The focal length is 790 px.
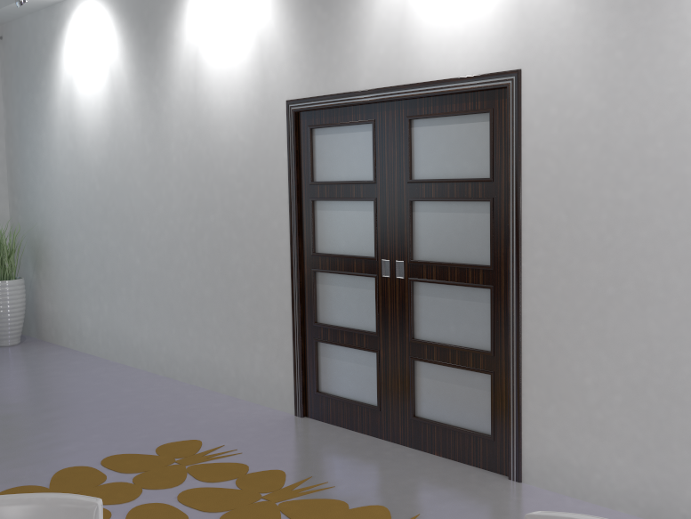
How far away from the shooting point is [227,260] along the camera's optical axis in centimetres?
566

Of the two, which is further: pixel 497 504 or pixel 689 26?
pixel 497 504

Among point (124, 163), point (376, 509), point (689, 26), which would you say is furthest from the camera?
point (124, 163)

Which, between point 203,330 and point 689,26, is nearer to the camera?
point 689,26

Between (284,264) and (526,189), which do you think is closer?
(526,189)

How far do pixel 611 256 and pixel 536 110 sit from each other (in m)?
0.78

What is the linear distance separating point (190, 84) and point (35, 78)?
269 centimetres

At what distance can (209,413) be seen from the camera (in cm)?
534

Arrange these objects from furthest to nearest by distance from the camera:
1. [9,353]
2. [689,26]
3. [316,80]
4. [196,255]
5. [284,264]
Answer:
[9,353], [196,255], [284,264], [316,80], [689,26]

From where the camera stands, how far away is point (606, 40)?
3465 millimetres

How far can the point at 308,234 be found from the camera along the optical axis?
5.04 meters

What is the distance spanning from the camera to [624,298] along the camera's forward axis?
3505 millimetres

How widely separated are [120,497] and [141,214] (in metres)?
3.00

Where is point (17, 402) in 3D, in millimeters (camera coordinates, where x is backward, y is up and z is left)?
(-5734, -1029, 2358)

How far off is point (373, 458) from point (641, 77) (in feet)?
7.97

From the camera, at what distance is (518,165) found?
3.84 meters

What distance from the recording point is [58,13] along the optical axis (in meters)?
7.22

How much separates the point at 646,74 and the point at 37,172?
244 inches

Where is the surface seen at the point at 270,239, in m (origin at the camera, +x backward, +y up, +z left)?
(-5.28, 0.13, 0.50)

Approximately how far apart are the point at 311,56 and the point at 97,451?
2676mm

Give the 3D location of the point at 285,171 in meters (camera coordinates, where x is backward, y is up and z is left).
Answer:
(-5.11, 0.57, 0.39)

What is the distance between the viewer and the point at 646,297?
3.43 meters

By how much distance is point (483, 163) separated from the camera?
4.04 meters
